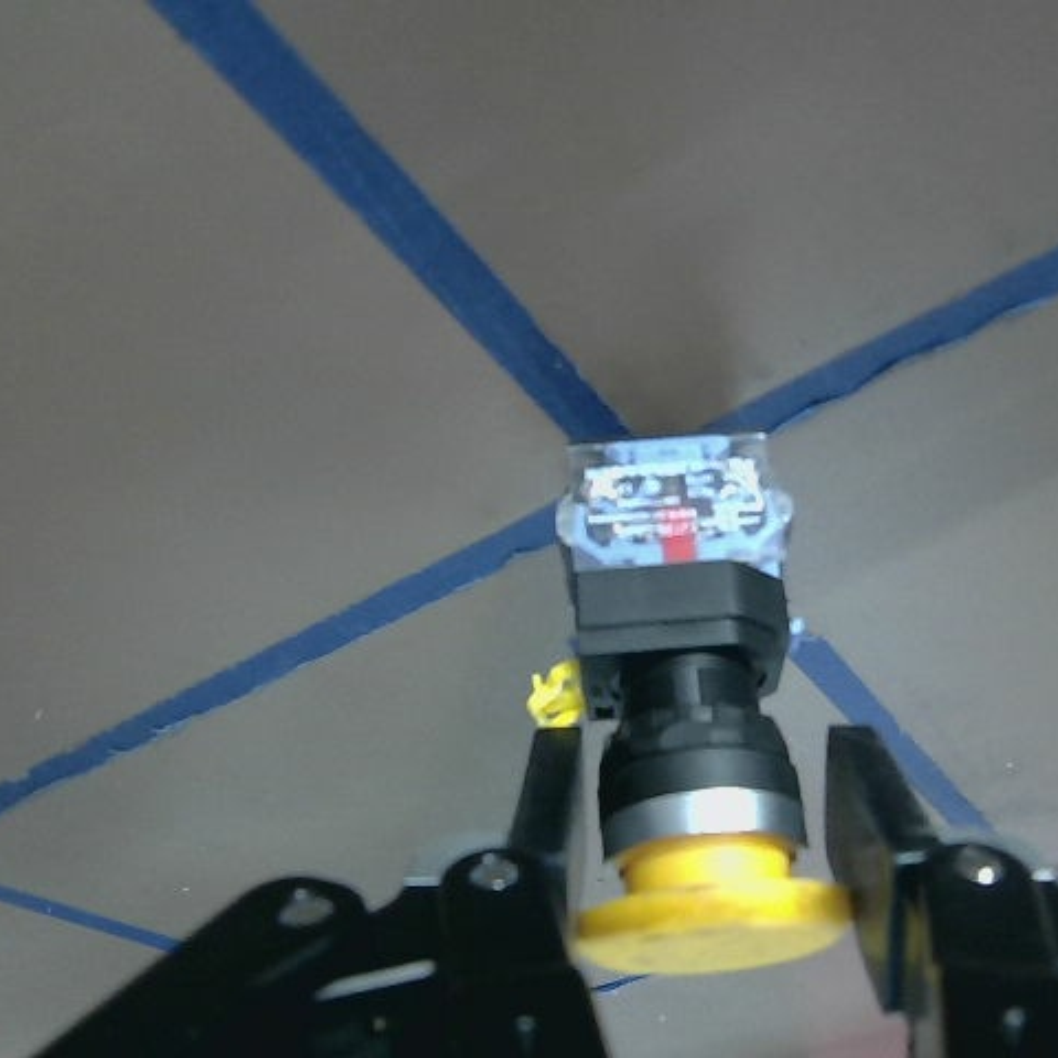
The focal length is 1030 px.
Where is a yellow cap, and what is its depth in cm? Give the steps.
Location: (715, 902)
Endpoints: (592, 908), (847, 898)
Size in the image = sqrt((847 - 592)^2 + (908 - 898)^2) = 255 px
Actual size ≈ 3.3 cm
Depth = focal length * actual size / size in the image = 1030 * 3.3 / 255 = 13.3 cm
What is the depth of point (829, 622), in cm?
23.3
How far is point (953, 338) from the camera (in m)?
0.174
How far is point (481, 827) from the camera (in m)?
0.294
